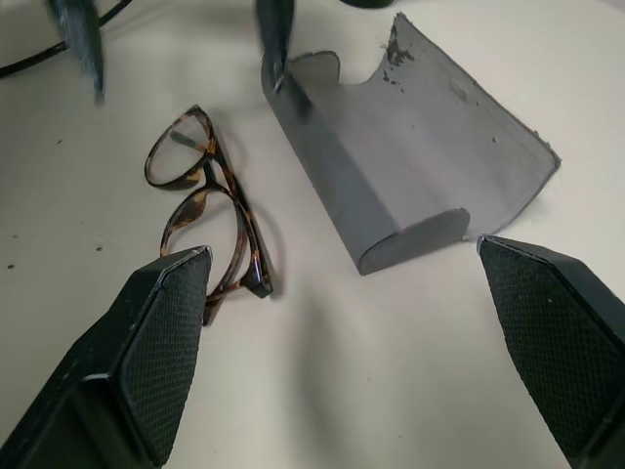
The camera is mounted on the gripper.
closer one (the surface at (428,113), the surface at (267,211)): The surface at (267,211).
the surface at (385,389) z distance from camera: 0.148 m.
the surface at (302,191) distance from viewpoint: 0.210 m.
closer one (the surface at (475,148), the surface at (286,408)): The surface at (286,408).
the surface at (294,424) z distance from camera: 0.139 m.
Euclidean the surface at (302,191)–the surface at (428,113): 0.101 m.
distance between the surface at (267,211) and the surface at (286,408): 0.097 m.
